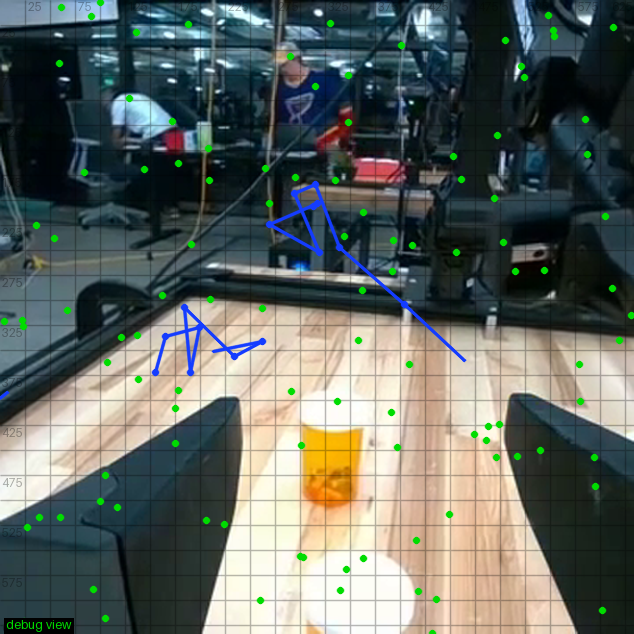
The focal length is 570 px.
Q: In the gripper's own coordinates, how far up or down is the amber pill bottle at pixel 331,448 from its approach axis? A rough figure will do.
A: Down: 0.15 m
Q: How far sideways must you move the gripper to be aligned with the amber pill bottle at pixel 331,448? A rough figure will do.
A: Left: 0.01 m
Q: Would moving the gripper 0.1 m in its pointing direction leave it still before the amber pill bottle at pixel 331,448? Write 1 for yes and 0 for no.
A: 1
